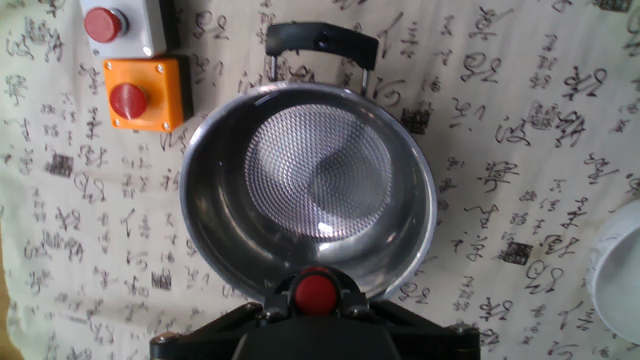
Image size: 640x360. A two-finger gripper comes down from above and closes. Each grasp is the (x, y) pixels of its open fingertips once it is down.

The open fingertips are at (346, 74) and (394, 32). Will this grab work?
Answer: Yes

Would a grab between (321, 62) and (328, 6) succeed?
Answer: Yes

